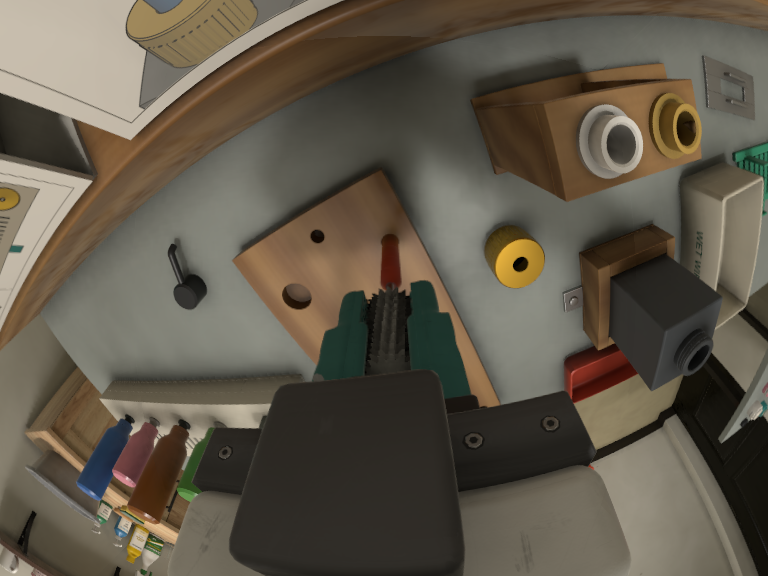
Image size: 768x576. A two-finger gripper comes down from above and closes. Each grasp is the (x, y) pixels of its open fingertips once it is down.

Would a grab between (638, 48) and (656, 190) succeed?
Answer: Yes

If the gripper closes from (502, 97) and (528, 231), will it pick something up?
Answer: No

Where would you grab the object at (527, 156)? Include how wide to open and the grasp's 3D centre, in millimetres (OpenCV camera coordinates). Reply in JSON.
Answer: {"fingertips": [[625, 63], [651, 179]], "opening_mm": 66, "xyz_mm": [134, -86, 113]}

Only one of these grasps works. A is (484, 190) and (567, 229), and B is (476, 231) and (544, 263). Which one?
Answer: B

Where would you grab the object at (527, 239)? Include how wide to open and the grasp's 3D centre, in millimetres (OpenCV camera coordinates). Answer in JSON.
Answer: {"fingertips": [[481, 276], [539, 226]], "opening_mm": 64, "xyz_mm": [103, -30, 247]}

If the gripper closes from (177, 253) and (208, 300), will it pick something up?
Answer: No

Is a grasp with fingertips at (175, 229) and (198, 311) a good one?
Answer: Yes

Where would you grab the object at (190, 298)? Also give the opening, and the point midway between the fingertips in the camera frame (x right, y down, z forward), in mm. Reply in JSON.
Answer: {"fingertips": [[166, 234], [207, 309]], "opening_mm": 84, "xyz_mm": [-185, -14, 262]}

